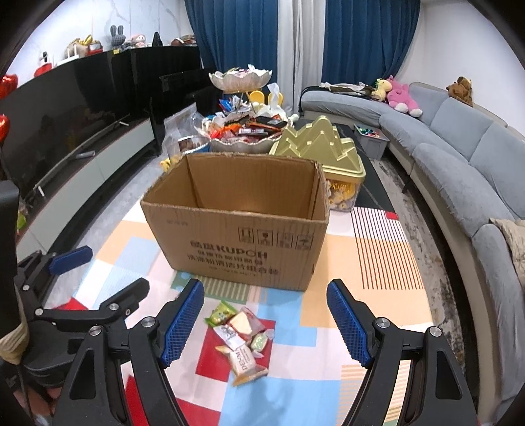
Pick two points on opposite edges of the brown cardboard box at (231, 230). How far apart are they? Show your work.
Physical size ≈ 20.1 cm
Edges: (225, 279), (242, 154)
Size in pixels = √((242 − 225)² + (279 − 154)²) = 126 px
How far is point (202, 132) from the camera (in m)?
0.50
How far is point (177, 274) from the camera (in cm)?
32.5
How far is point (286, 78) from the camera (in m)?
1.99
